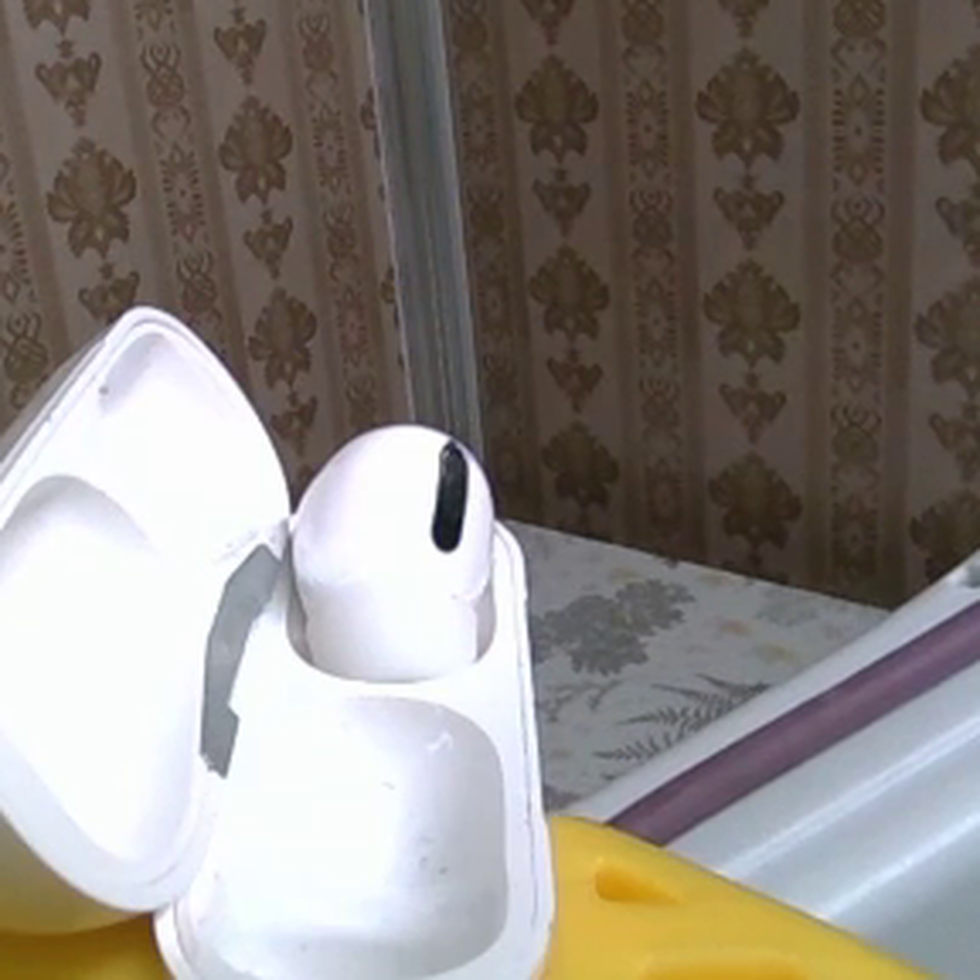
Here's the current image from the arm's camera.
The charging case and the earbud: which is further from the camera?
Of the charging case and the earbud, the one sitting further away is the earbud.

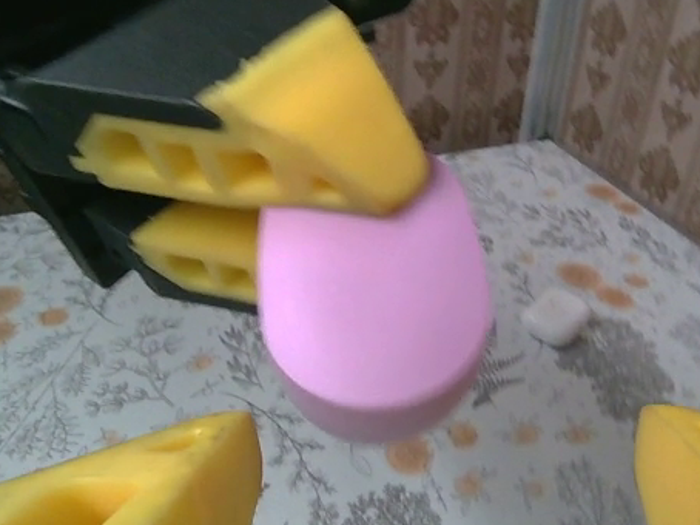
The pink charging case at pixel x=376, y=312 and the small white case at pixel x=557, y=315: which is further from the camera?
Of the pink charging case at pixel x=376, y=312 and the small white case at pixel x=557, y=315, the one sitting further away is the small white case.

